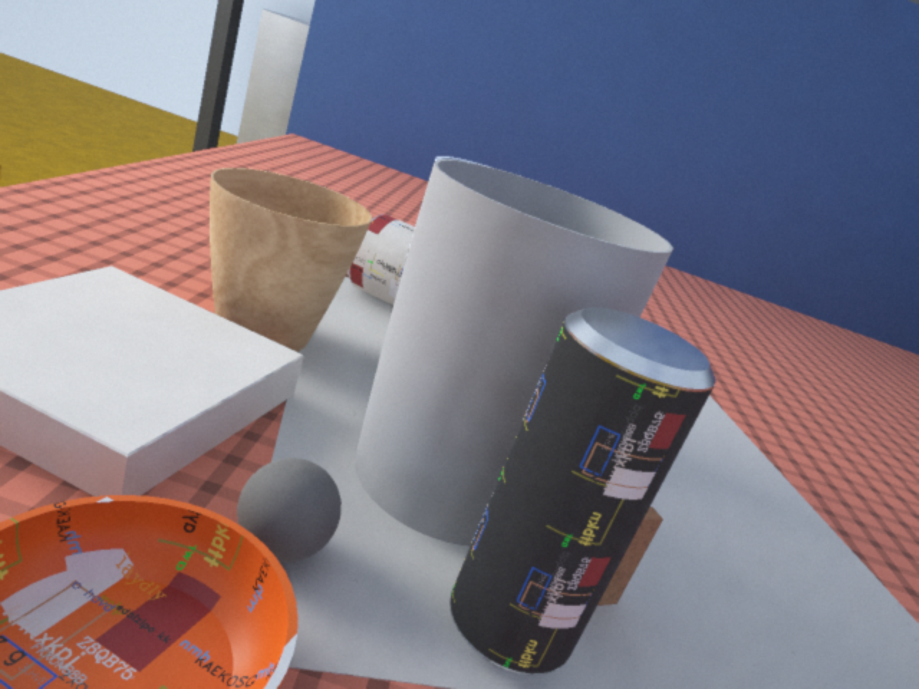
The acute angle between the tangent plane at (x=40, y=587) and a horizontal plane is 40°.
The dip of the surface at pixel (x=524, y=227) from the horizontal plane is 89°.
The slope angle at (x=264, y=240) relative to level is 81°.
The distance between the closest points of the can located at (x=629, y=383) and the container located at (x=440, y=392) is 14 mm.
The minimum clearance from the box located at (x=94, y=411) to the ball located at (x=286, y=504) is 39 mm.
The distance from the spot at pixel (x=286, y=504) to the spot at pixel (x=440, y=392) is 76 mm.
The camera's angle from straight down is 68°.
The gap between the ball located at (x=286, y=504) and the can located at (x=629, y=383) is 52 mm.
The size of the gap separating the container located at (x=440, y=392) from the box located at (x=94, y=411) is 49 mm.
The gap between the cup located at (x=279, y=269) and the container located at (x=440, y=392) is 67 mm.
